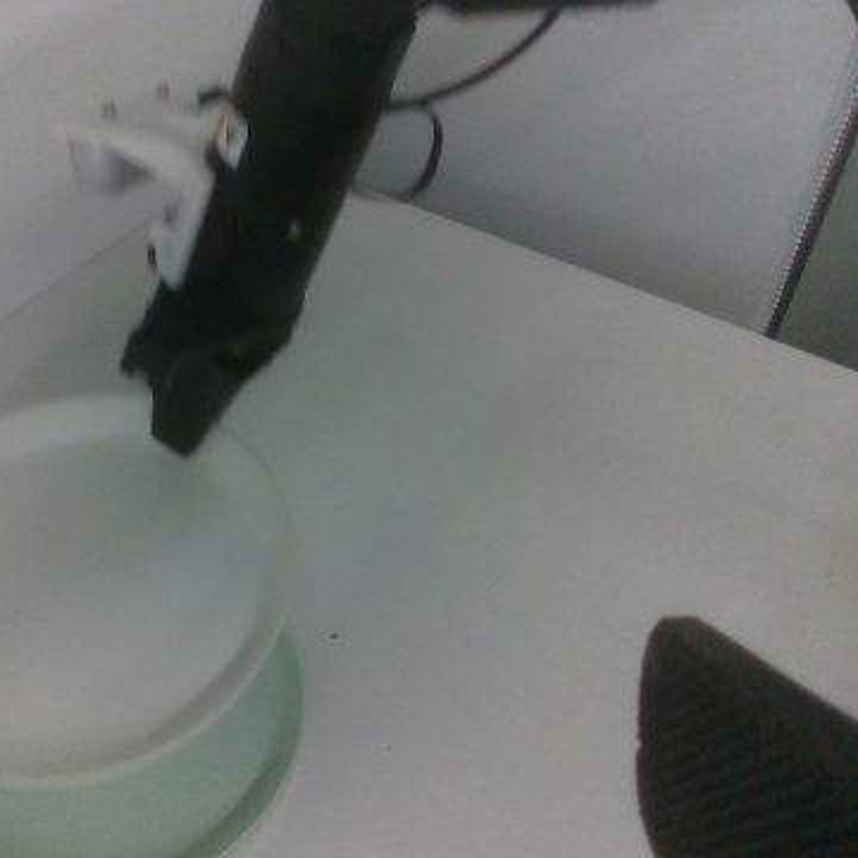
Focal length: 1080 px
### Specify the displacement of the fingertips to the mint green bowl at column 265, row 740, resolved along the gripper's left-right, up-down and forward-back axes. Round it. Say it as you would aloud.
Left by one centimetre; down by twenty-seven centimetres; forward by thirty-five centimetres.

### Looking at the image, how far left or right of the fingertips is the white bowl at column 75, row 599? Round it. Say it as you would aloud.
Left by ten centimetres.

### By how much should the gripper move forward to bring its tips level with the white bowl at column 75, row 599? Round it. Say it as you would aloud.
Thirty-three centimetres.

